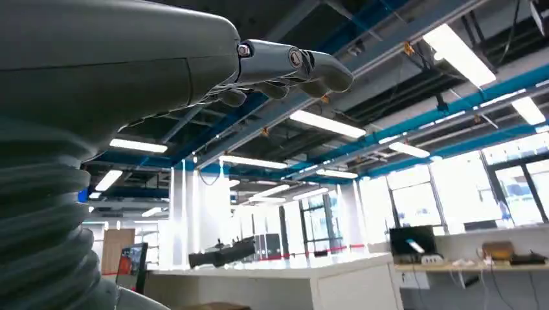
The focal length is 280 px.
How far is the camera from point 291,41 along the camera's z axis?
2.66 meters
